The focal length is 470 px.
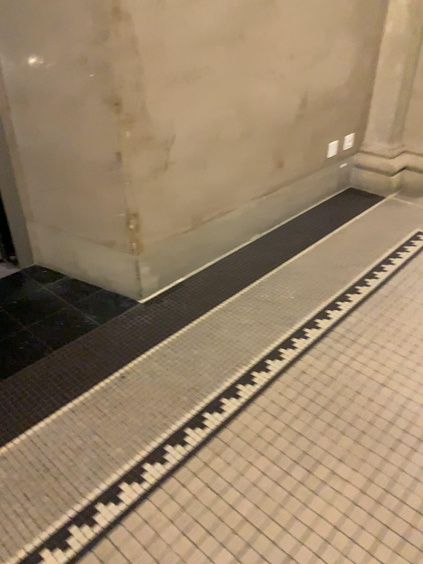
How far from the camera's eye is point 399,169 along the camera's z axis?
9.33 feet

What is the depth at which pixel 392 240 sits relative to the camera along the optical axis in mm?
2375

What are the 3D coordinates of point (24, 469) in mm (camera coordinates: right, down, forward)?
(-506, 526, 1271)

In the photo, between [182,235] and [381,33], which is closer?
[182,235]

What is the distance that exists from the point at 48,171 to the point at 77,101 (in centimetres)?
36

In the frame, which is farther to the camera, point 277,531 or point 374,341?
point 374,341

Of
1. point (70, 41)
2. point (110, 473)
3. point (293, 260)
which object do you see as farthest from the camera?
point (293, 260)

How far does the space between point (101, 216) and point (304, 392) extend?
1.00 m

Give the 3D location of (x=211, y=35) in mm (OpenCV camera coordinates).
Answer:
(3, -909, 1766)

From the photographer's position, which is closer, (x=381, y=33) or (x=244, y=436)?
(x=244, y=436)

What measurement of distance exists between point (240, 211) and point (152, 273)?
22.9 inches

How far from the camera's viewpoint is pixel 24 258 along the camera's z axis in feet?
7.02

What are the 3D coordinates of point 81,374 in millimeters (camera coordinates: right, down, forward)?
(-434, 332, 1574)

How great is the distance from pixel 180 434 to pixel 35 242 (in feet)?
3.85

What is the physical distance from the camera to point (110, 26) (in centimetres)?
141

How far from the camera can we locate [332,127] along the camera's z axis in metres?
2.64

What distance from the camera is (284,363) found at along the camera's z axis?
162cm

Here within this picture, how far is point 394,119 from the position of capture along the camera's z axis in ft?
9.34

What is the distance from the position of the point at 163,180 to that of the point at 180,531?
1.20 metres

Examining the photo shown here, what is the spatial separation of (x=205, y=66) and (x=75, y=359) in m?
1.17

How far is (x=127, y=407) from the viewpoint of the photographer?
1460 mm

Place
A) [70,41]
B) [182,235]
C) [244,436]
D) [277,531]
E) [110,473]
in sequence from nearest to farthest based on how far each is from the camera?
[277,531], [110,473], [244,436], [70,41], [182,235]

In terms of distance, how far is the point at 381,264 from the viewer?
217cm
